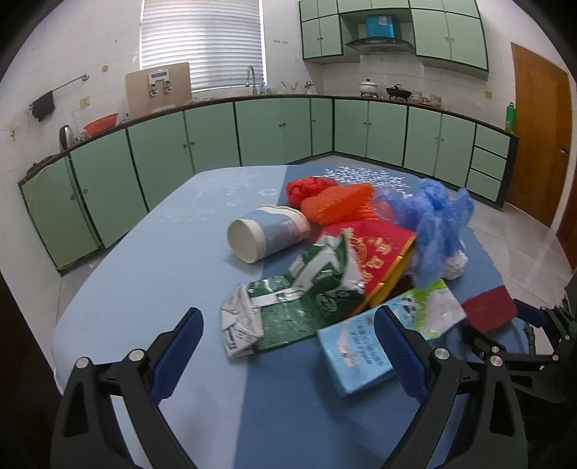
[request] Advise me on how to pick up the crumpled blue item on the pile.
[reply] Pinch a raised fold gently from above and lift slowly, since it looks light and soft and may shift the things around it.
[request] How far into the scene is the spot @ (432, 223), counting from the camera? Report lengths in millimetres. Number only.
[reply] 140
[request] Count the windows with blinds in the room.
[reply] There is one window with blinds.
[request] So how far is the blue table @ (152, 274) from the paper cup @ (267, 238)? Report lengths in millimetres. Number only.
[reply] 153
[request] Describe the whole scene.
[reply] A table in a kitchen holds a pile of colorful packages and crumpled items in green, red, orange, blue and white. Green cabinets with a dark countertop edge run along the walls behind it. Black gripper fingers show at the bottom and right edges of the view.
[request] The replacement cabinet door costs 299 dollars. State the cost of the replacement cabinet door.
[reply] 299 dollars
